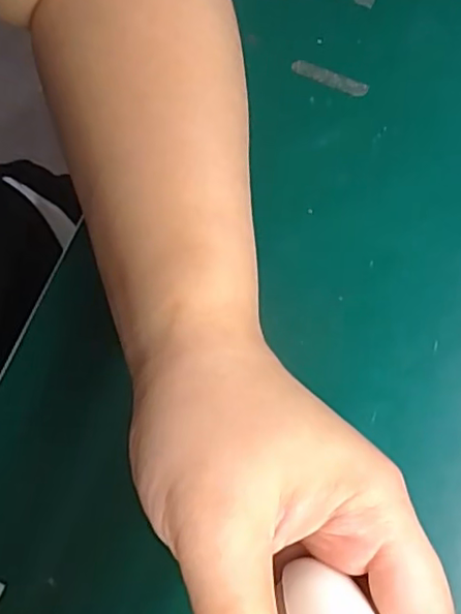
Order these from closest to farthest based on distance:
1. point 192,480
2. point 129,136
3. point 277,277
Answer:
1. point 192,480
2. point 129,136
3. point 277,277

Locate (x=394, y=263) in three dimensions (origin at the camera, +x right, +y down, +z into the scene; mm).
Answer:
(78, -21, 281)

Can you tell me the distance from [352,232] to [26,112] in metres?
1.102

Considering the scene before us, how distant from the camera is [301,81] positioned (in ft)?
1.001

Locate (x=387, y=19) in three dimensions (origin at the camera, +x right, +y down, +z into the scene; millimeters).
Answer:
(82, -149, 307)

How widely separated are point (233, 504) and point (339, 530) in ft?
0.104

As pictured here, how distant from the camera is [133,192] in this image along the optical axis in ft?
0.703

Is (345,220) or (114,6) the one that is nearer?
(114,6)

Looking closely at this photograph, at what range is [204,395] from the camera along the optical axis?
174mm

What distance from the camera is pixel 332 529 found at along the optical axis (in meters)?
0.166

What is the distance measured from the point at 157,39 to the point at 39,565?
0.706ft

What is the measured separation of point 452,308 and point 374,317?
36 millimetres

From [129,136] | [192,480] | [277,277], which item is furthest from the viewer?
[277,277]

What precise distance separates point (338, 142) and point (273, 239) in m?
0.058

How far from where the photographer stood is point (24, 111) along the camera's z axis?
1249mm

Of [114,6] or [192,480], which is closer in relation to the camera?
[192,480]

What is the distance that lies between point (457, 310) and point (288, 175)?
0.102 m

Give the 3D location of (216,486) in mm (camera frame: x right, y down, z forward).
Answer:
(-2, 45, 159)

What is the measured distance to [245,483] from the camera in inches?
6.28

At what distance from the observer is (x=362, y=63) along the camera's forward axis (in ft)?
0.991

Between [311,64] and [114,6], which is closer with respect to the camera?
[114,6]

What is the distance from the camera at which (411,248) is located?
281 millimetres

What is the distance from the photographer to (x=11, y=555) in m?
0.280
